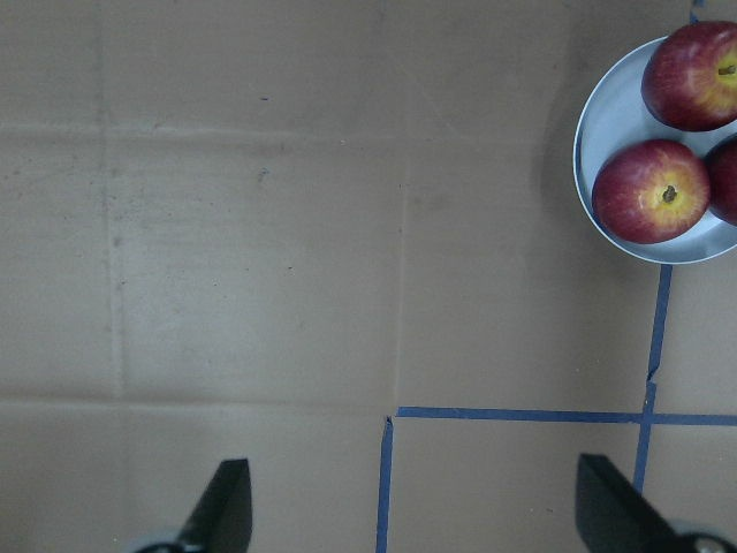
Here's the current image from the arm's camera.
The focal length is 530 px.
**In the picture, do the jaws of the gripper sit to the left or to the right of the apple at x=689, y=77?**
Left.

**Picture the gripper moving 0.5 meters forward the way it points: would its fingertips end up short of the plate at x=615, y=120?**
No.

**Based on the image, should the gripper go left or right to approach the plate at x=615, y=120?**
Right.

